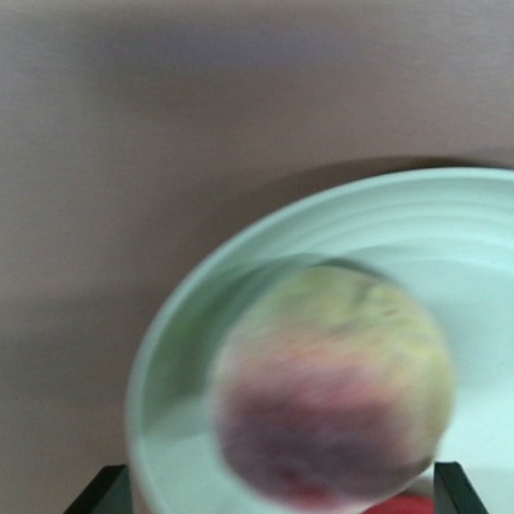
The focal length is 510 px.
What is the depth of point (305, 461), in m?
0.144
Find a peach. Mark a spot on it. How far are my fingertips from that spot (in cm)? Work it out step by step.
Where the fingertips would meet: pixel (283, 473), depth ≈ 16.4 cm
Peach: pixel (333, 384), depth ≈ 14.1 cm
Ahead = object depth - fingertip depth = 14.1 - 16.4 = -2.3 cm
Right of the fingertips ≈ 1.5 cm
Down from the fingertips ≈ -3.3 cm
Total distance = sqrt(ahead^2 + right^2 + down^2) = sqrt((-2.3)^2 + 1.5^2 + (-3.3)^2) = 4.3 cm
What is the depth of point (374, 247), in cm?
17.5
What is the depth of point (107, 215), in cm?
18.1
